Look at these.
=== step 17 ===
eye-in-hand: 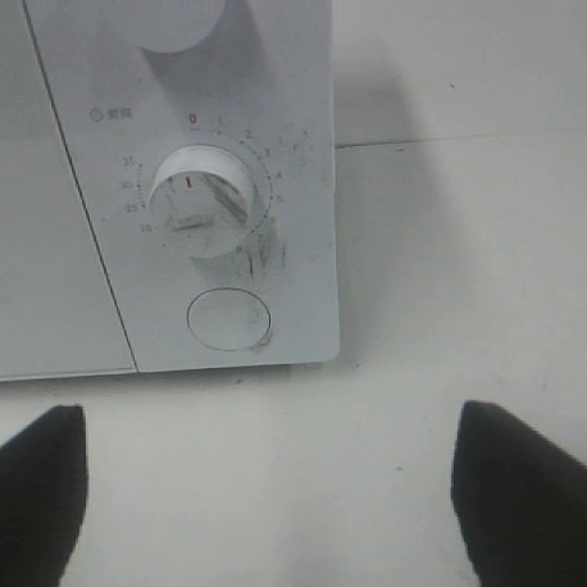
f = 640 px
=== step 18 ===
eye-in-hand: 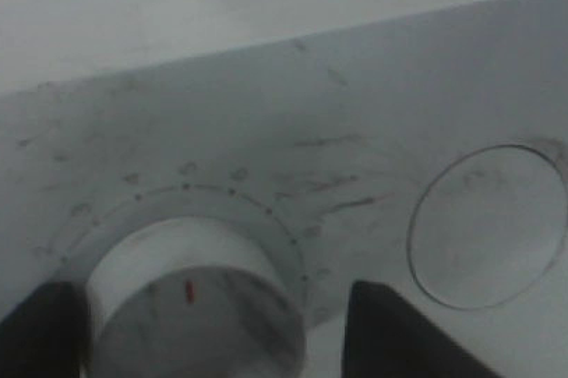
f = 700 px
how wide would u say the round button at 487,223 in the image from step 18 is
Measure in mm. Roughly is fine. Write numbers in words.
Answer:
Thirty-five millimetres
